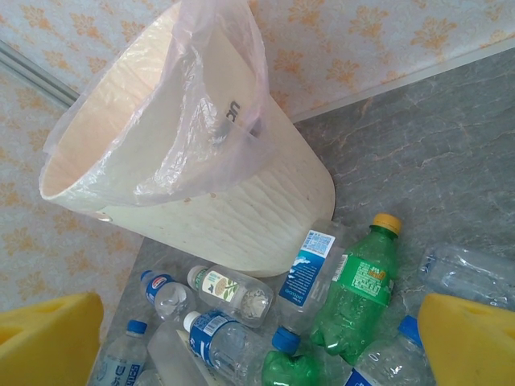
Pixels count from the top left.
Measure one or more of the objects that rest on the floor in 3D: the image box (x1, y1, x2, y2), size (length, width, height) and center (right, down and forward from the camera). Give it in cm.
1. green plastic bottle: [311, 214, 402, 365], [15.6, 5.0, 6.1], [12.1, 10.0, 33.7] cm

